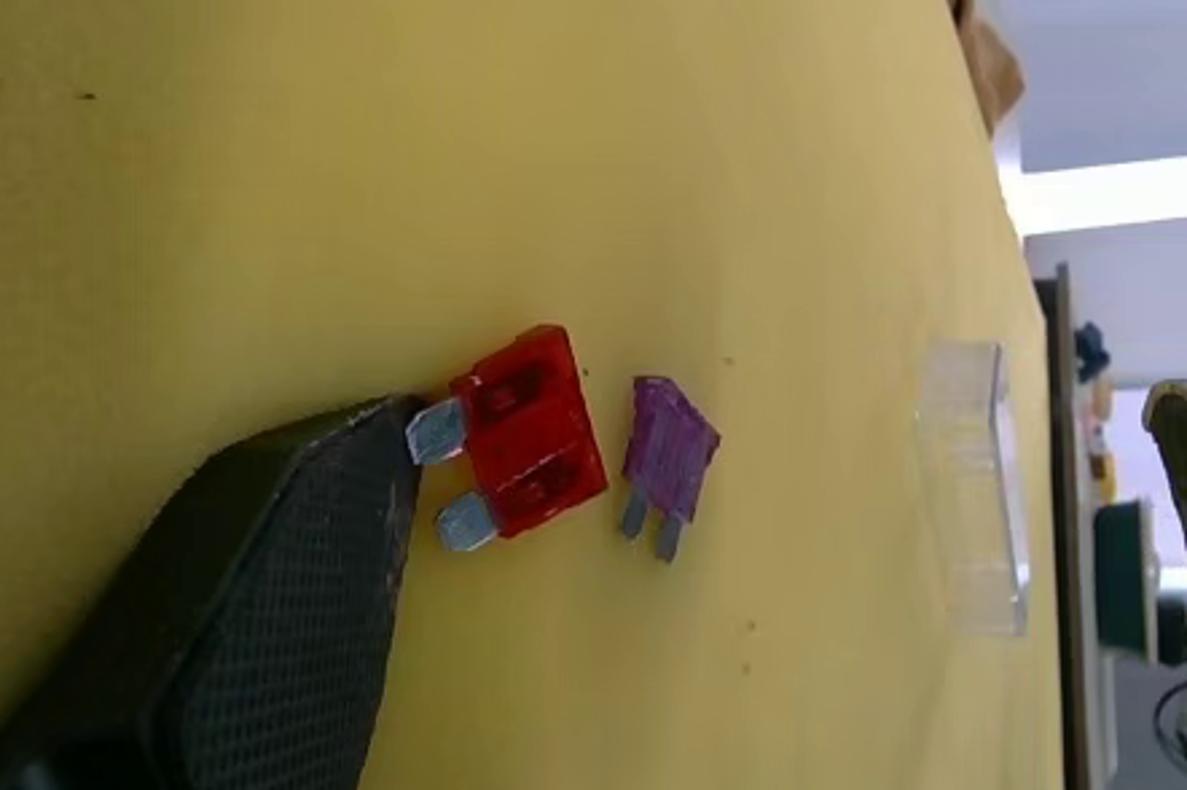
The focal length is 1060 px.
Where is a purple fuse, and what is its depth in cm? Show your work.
Location: (667, 452)
Opposite edges: (658, 556), (679, 388)
Size in pixels = √((679 - 658)² + (556 - 388)²) = 169 px
Real size ≈ 2.4 cm
Depth = focal length × real size / size in pixels = 1060 × 2.4 / 169 = 15.1 cm
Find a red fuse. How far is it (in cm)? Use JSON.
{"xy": [519, 436], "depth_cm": 10.8}
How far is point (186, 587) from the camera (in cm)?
6.2
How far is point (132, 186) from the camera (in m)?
0.080
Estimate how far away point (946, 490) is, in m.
0.334
